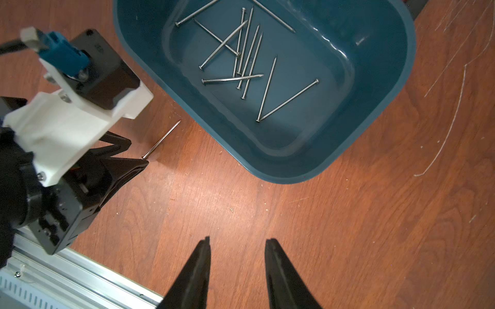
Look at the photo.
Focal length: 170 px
Along where the gripper points, the separation between its tips and the aluminium rail located at (67, 269) is 4.0 in.
To bring the fingertips to the teal storage box located at (396, 80), the gripper must move 4.5 in to the right, 3.0 in up and 3.0 in forward.
From the hand's current position, the aluminium rail located at (67, 269) is to the left.
To be aimed dead at the aluminium rail located at (67, 269), I should move in my camera view down.
